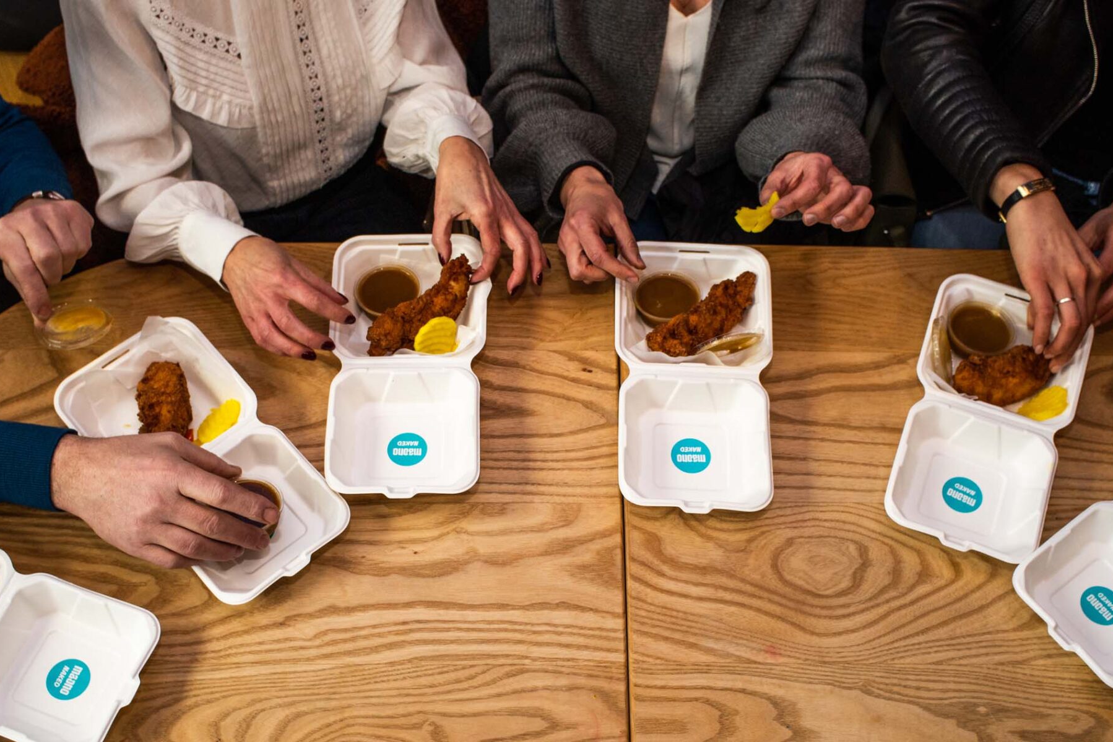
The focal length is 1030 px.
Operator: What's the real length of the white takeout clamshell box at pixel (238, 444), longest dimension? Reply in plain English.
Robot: Somewhere around 26.0cm.
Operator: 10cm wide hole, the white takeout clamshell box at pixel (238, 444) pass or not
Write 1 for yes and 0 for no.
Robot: 0
